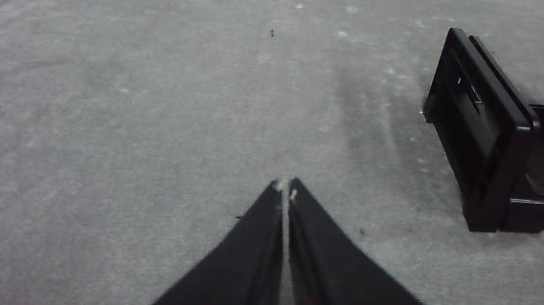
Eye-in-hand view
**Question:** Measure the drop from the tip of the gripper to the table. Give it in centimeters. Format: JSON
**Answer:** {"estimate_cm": 11.6}

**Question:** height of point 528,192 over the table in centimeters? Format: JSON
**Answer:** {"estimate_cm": 2.6}

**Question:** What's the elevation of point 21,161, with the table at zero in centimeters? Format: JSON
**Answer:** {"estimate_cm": 0.0}

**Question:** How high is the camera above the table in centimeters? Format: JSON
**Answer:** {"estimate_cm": 20.8}

